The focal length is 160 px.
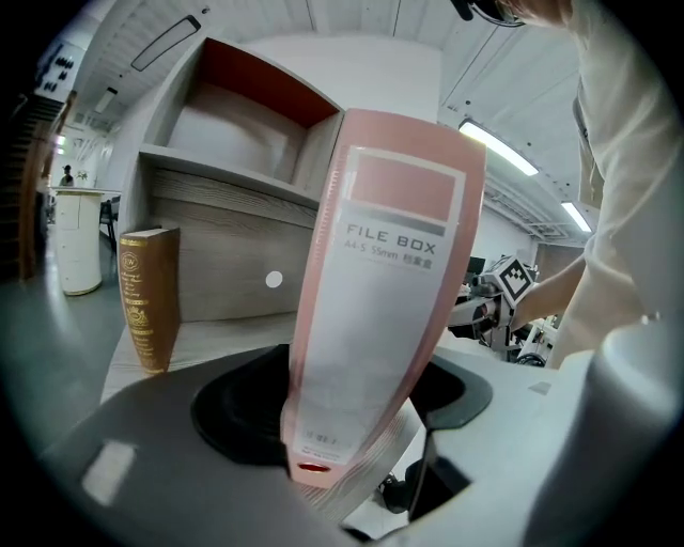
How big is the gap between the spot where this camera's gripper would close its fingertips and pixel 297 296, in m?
0.428

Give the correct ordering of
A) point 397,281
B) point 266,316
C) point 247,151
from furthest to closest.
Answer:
point 266,316 > point 247,151 > point 397,281

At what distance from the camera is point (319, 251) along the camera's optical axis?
0.065 metres

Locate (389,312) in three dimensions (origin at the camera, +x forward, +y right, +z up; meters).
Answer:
(0.064, 0.019, -0.017)

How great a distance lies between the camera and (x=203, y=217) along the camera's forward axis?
0.265 meters

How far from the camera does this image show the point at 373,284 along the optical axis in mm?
62

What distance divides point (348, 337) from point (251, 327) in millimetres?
402

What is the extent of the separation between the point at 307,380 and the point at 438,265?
3.42 inches

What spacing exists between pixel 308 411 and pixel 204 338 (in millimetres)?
339

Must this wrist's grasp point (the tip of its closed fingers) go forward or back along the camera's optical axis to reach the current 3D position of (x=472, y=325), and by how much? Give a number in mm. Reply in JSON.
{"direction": "forward", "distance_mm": 113}

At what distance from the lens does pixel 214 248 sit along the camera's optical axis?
0.301m

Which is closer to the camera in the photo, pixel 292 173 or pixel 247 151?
pixel 247 151

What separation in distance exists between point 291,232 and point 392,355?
1.377 feet

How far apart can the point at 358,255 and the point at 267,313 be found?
468 mm

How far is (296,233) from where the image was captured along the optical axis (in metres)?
0.437

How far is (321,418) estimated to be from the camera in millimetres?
85

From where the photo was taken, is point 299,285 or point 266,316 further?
point 299,285

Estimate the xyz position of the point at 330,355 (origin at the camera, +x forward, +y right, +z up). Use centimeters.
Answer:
(7.2, -0.6, -4.1)

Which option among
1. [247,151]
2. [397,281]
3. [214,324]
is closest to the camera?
[397,281]

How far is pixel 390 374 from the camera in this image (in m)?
0.071

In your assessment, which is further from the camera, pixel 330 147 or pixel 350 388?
pixel 330 147

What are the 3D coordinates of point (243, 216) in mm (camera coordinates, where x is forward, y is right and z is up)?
(325, -231, 124)

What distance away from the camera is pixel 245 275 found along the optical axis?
37.1 centimetres

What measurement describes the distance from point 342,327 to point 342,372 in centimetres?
2.7

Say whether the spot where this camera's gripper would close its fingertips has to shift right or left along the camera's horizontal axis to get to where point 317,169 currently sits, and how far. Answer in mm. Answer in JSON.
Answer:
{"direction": "left", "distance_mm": 61}

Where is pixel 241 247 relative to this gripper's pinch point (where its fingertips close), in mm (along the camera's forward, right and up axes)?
(234, -252, 109)

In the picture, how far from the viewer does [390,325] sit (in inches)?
2.55
